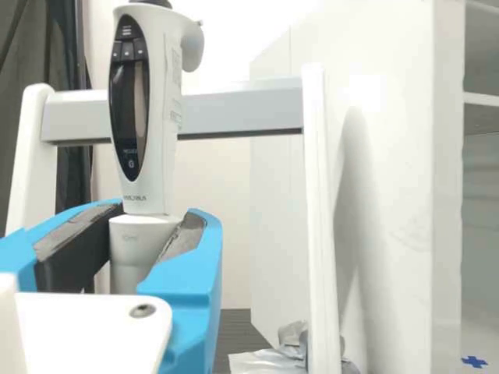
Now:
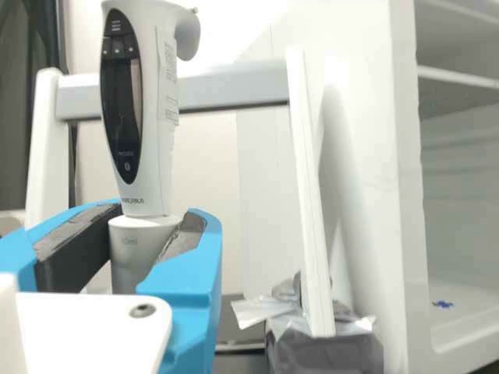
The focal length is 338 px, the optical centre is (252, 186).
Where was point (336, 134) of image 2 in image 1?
[358, 167]
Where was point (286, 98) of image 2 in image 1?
[300, 126]
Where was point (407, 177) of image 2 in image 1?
[443, 234]
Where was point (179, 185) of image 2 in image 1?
[193, 186]
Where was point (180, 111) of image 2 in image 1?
[177, 135]
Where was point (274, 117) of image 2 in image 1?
hidden
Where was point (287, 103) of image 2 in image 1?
[301, 130]
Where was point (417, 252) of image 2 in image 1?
[450, 325]
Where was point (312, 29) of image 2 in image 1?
[335, 40]
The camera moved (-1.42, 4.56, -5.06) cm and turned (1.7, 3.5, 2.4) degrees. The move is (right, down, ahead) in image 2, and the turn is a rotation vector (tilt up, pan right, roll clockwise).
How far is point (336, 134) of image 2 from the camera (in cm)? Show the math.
Same point in image 1: (358, 167)
Lens distortion: small
Without the rotation = (358, 167) rotated by (-1.7, -3.5, -2.4) degrees = (335, 173)
Disparity in y = 173 − 134 = 39 px
Pixels from centre = 173 − 186 = -13 px
Depth = (focal length × move down − pixels from centre × move ahead) / disparity = (338 × 4.56 − (-13) × (-5.06)) / 39 = (1541.28 − 65.78) / 39 = 1475.5 / 39 = 37.8 cm
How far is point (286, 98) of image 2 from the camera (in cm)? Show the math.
Same point in image 1: (300, 126)
Lens distortion: small
Without the rotation = (300, 126) rotated by (-1.7, -3.5, -2.4) degrees = (277, 135)
Disparity in y = 135 − 98 = 37 px
Pixels from centre = 135 − 186 = -51 px
Depth = (focal length × move down − pixels from centre × move ahead) / disparity = (338 × 4.56 − (-51) × (-5.06)) / 37 = (1541.28 − 258.06) / 37 = 1283.22 / 37 = 34.7 cm
